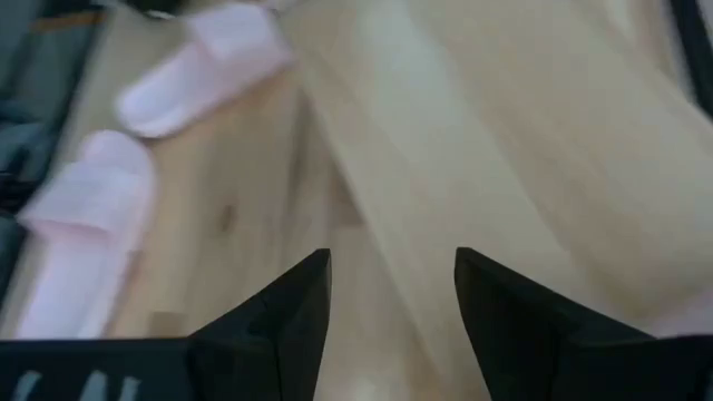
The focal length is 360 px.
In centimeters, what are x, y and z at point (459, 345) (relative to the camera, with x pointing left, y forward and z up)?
(-4.9, 18.5, -7.3)

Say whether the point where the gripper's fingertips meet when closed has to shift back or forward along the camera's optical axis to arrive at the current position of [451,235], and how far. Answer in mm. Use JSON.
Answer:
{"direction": "forward", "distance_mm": 95}

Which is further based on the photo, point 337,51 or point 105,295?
point 105,295

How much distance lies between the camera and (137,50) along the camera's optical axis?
0.503 m

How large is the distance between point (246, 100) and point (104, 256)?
23.3 centimetres

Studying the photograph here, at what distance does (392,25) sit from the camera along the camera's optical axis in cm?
25.8

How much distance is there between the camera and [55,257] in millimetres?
383

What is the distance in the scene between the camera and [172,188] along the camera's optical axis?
419 millimetres

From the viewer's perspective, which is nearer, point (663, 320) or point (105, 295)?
point (663, 320)

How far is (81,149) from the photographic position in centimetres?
46.1

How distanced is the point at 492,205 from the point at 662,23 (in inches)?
14.36

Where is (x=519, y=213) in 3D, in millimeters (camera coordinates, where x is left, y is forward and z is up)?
(-88, 202, -6)

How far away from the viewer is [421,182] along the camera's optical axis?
0.712ft

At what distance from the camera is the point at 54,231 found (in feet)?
1.233

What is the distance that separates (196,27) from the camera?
40.6cm

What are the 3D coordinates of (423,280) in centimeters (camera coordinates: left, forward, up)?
(-3.3, 19.8, -4.2)

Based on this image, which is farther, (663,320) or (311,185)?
(311,185)

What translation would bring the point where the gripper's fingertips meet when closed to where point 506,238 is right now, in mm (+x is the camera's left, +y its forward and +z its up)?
(-68, 90, -1)

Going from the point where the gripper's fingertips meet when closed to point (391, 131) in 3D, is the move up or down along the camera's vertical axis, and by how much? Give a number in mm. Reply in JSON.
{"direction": "up", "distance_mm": 64}

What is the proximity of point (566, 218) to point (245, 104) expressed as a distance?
37.7 cm

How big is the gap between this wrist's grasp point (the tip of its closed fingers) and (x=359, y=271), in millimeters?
250

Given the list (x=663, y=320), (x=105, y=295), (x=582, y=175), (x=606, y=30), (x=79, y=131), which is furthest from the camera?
(x=79, y=131)

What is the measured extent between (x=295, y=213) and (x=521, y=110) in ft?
0.802

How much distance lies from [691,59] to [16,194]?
749mm

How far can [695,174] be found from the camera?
194 mm

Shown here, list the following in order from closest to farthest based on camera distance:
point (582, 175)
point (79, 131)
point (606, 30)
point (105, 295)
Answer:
point (582, 175) < point (606, 30) < point (105, 295) < point (79, 131)

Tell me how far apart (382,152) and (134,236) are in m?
0.315
